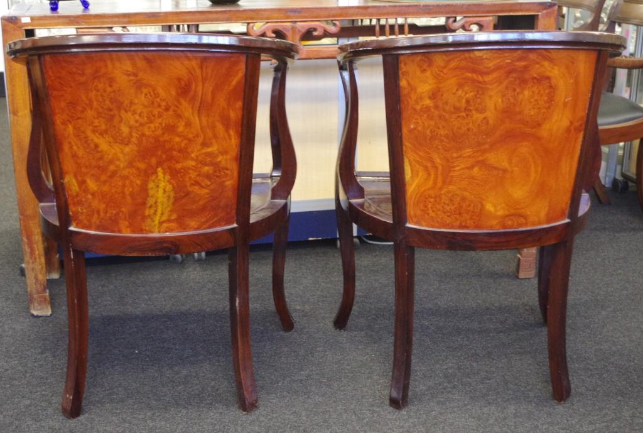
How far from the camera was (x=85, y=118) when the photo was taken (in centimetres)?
132

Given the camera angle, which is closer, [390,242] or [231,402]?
[231,402]

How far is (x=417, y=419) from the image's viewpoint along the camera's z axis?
1.50 metres

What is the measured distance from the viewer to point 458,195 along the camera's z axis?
1.41 metres

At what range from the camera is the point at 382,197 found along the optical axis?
171 cm

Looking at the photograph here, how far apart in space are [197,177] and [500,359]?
0.87 meters

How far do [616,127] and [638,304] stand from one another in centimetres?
67

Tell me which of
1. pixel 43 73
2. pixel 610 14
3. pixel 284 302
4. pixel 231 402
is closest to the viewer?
pixel 43 73

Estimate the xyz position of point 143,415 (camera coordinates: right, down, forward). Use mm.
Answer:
(-376, 420, 1524)

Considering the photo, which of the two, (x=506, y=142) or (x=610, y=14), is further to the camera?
(x=610, y=14)

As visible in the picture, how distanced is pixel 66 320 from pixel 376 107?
46.7 inches

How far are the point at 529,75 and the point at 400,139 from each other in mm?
262

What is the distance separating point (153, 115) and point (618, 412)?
1.12 meters

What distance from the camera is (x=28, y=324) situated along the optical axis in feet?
6.44

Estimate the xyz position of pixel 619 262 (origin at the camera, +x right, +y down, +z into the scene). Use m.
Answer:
(0.99, 0.15, 2.39)

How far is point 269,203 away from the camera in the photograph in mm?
1651

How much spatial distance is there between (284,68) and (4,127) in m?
3.82

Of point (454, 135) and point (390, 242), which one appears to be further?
point (390, 242)

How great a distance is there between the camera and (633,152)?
10.6 feet

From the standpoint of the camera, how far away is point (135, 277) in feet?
7.52

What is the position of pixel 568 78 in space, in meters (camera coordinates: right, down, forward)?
(0.46, -0.26, 1.34)

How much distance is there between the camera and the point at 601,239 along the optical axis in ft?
8.55

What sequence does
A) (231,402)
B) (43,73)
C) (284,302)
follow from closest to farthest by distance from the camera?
(43,73) → (231,402) → (284,302)
